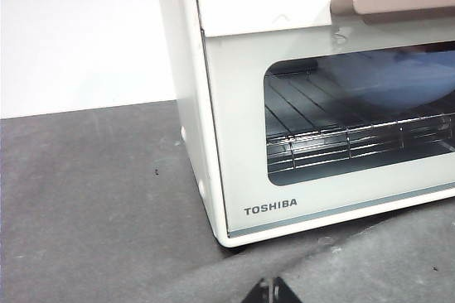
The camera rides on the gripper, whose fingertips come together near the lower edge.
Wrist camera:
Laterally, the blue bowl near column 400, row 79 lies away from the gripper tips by 4.1 in to the right.
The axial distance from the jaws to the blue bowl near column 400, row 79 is 8.5 in.
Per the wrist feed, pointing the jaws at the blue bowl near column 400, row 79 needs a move up.
